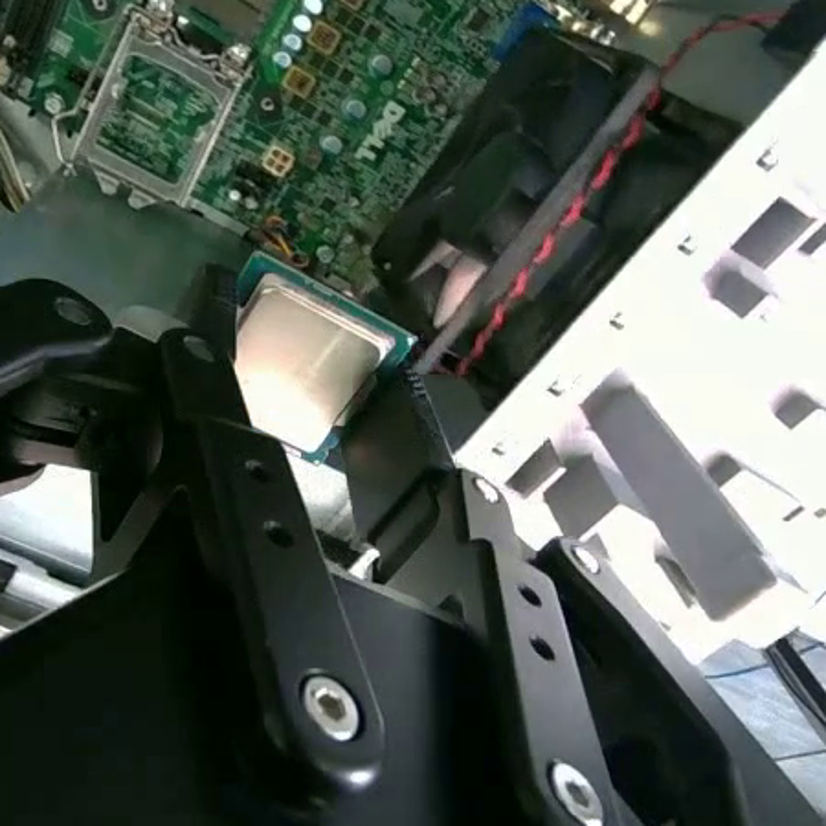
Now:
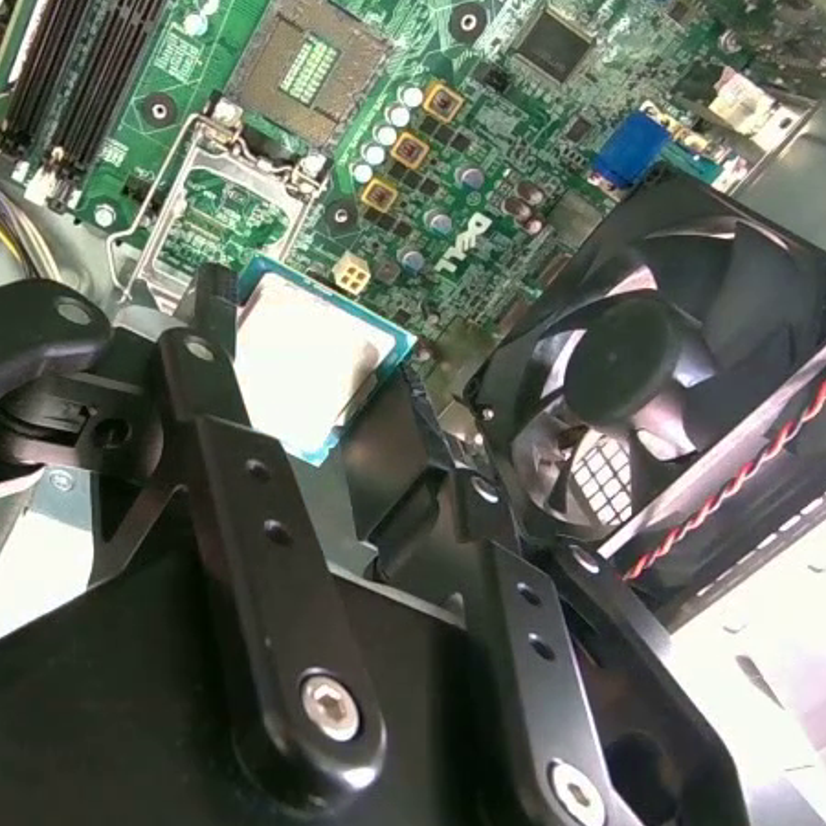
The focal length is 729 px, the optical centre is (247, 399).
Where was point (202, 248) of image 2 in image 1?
[144, 137]
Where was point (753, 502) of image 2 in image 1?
[573, 277]
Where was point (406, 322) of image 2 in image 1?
[333, 209]
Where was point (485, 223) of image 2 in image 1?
[399, 111]
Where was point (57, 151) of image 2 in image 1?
[9, 40]
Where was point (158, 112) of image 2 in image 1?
[99, 4]
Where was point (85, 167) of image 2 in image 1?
[33, 55]
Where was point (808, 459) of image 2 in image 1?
[613, 233]
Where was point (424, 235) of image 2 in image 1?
[344, 124]
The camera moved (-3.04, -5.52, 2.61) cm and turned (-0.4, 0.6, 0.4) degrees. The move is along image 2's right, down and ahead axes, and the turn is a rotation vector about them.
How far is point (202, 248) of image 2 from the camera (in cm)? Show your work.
Same point in image 1: (144, 137)
Lens distortion: small
Corrected for the turn = (144, 137) rotated by (0.4, -0.6, -0.4) degrees = (134, 132)
Disparity in y = 132 - 248 = -116 px
Pixels from centre = 132 - 399 = -267 px
Depth = (focal length * move down - pixels from centre * move ahead) / disparity = (729 * (-5.52) - (-267) * 2.61) / (-116) = (-4024.08 - (-696.87)) / (-116) = -3327.21 / (-116) = 28.7 cm
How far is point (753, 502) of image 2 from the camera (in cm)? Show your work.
Same point in image 1: (573, 277)
Lens distortion: small
Corrected for the turn = (573, 277) rotated by (0.4, -0.6, -0.4) degrees = (563, 270)
Disparity in y = 270 - 502 = -232 px
Pixels from centre = 270 - 399 = -129 px
Depth = (focal length * move down - pixels from centre * move ahead) / disparity = (729 * (-5.52) - (-129) * 2.61) / (-232) = (-4024.08 - (-336.69)) / (-232) = -3687.39 / (-232) = 15.9 cm
